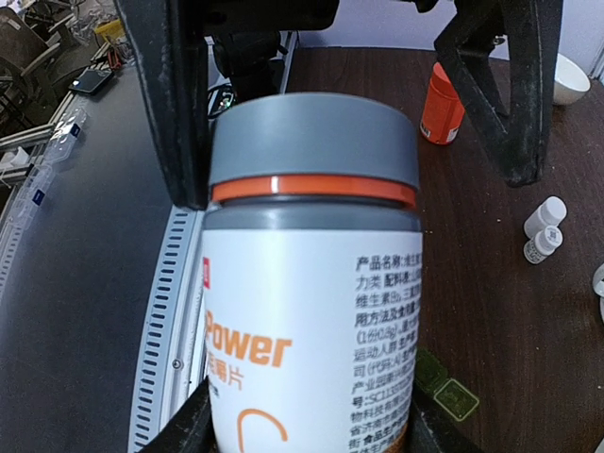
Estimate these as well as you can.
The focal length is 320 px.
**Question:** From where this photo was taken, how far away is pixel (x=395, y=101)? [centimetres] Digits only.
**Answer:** 45.3

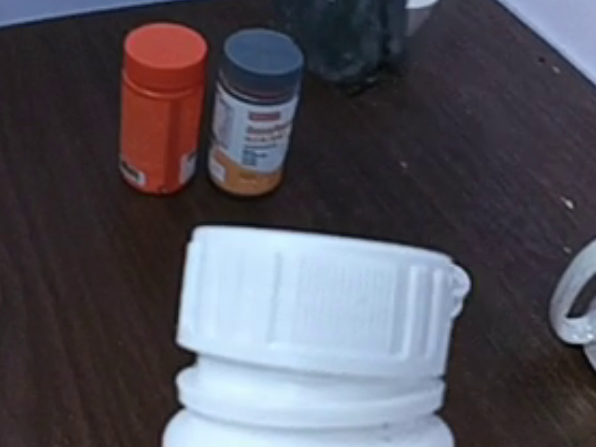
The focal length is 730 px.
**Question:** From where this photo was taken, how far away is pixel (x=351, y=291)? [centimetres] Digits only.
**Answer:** 6.8

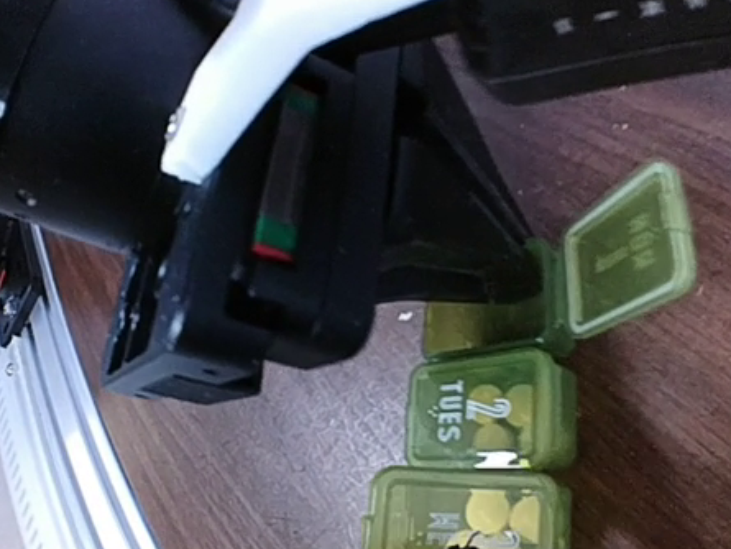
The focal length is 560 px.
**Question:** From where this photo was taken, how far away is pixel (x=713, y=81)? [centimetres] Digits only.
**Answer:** 14.2

